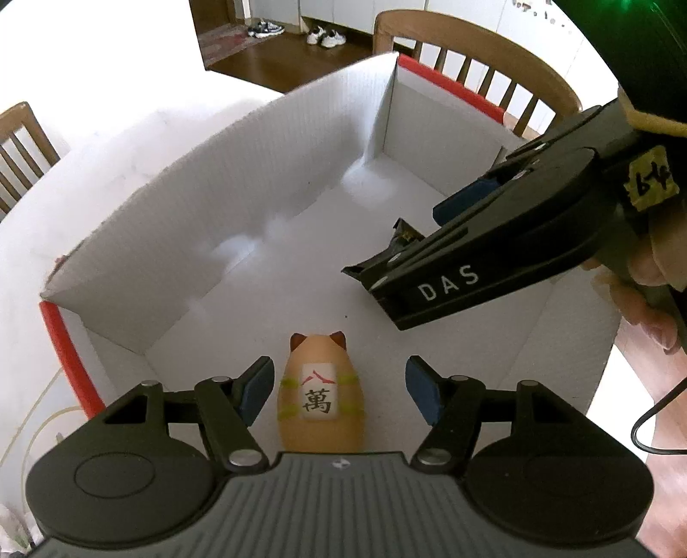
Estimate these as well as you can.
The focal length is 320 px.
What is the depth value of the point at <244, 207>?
0.200 m.

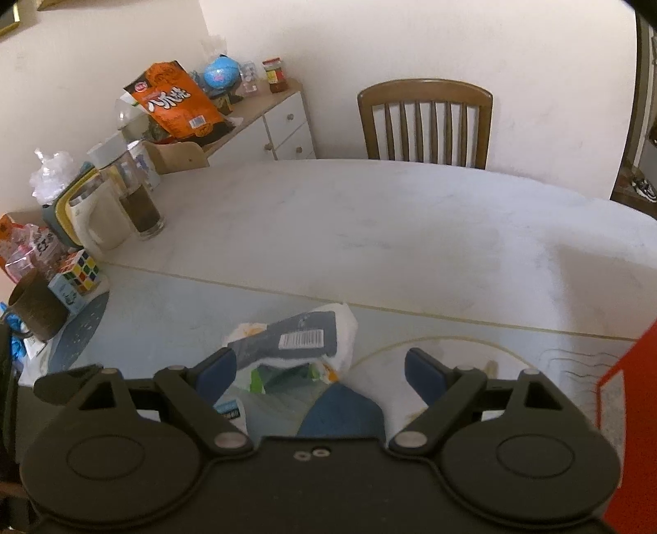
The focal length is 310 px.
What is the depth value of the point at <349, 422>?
0.235 m.

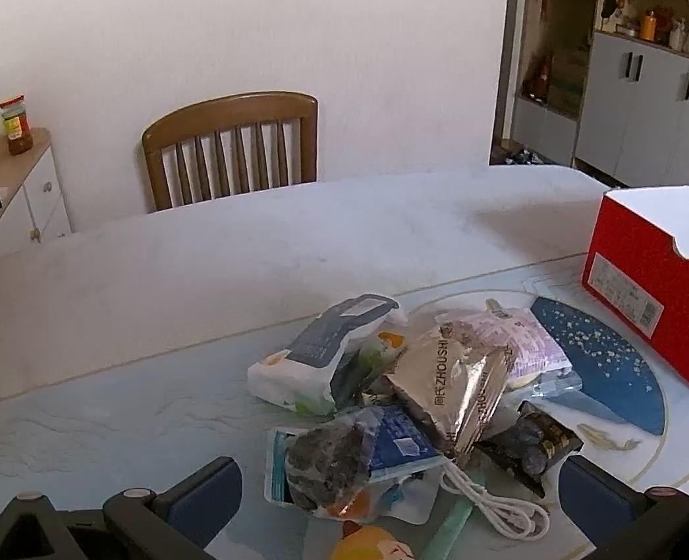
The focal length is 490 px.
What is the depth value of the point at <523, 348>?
0.346 m.

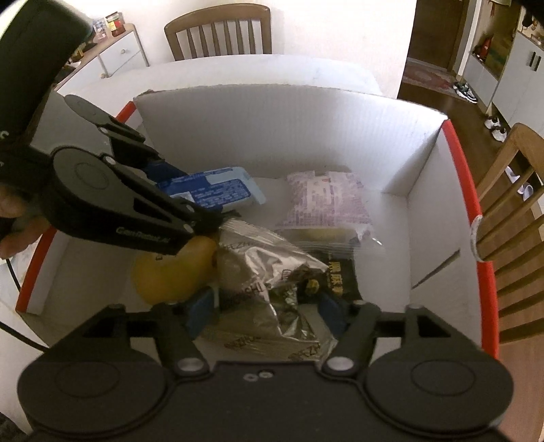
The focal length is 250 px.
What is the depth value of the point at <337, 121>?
0.186 m.

